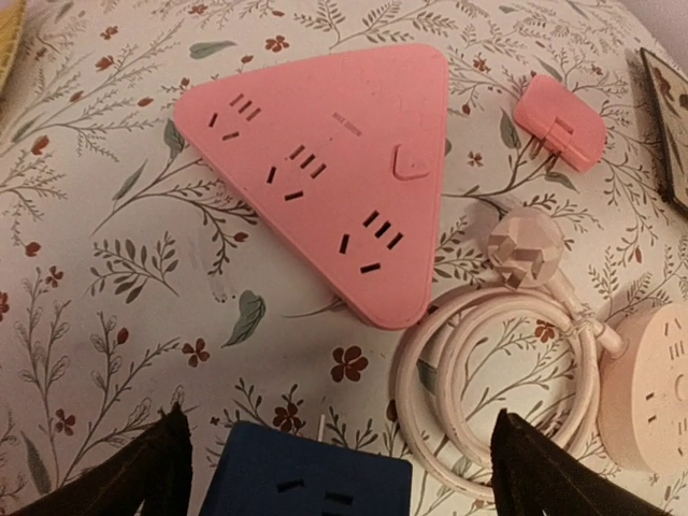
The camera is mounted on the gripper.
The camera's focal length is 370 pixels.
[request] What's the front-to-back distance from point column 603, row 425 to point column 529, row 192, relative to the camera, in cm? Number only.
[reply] 4.6
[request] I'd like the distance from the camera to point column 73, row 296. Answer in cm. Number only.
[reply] 15.2
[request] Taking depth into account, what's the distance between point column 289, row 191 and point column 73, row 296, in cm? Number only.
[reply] 12.4
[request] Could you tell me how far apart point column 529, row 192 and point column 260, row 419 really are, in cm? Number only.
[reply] 18.6
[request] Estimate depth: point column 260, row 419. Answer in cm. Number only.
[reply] 14.4
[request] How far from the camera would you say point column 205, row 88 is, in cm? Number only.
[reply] 15.7
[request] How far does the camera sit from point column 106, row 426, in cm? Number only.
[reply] 13.5
